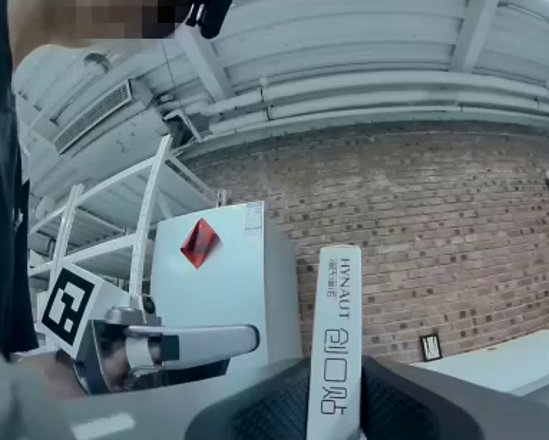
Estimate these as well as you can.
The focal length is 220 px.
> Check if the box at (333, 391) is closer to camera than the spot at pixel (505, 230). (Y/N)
Y
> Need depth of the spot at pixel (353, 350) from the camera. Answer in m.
0.084m
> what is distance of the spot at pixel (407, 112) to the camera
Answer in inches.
62.1in
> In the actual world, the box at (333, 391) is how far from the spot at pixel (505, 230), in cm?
176.2cm
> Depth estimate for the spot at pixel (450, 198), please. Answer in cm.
118.7cm
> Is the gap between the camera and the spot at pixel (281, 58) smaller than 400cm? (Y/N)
Y
